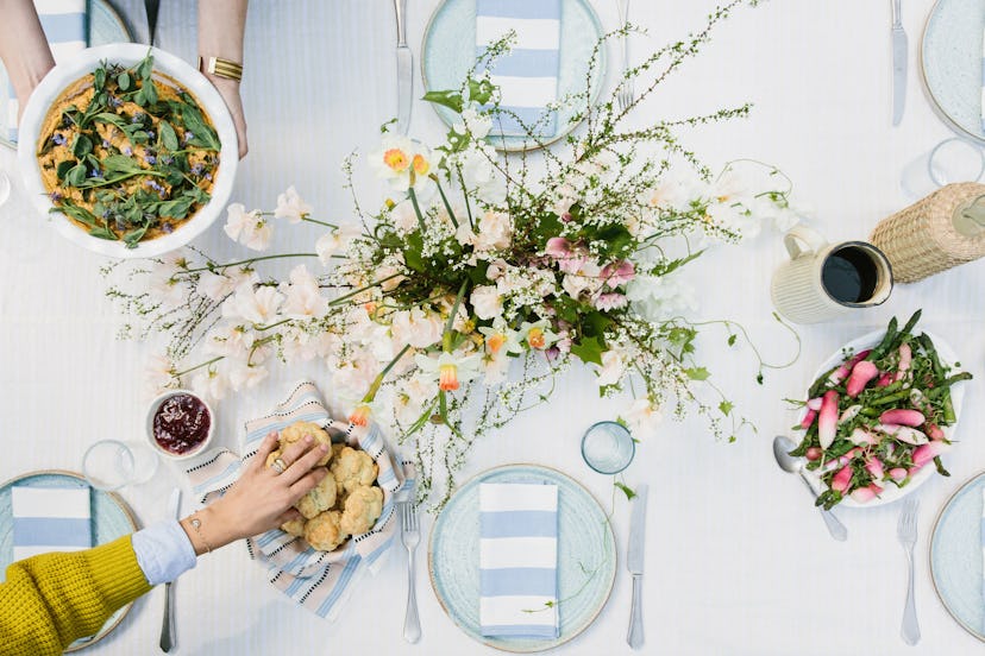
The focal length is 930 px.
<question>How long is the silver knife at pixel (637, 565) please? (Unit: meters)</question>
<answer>Estimated 0.236m.</answer>
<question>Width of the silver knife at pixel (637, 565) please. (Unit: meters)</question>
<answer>The silver knife at pixel (637, 565): about 0.022m.</answer>
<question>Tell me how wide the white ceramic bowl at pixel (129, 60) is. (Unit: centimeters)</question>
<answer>It's about 27.3cm across.</answer>
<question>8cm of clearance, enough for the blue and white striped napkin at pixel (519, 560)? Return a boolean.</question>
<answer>false</answer>
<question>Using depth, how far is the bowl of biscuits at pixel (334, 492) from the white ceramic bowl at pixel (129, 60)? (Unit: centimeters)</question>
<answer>About 61.6cm apart.</answer>
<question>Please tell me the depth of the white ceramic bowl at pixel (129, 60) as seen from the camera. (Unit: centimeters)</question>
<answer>About 114.5cm from the camera.</answer>
